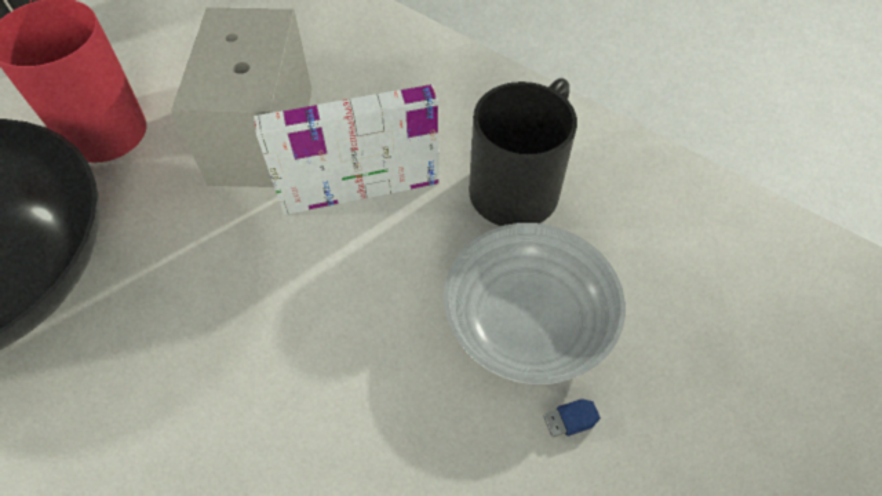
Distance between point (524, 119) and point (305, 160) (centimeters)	16 cm
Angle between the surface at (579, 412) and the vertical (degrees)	90 deg
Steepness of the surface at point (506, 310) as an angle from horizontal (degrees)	0 deg
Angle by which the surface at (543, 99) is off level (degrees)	90 deg
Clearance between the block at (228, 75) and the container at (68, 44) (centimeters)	6 cm
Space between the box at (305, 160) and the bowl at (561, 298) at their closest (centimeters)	7 cm
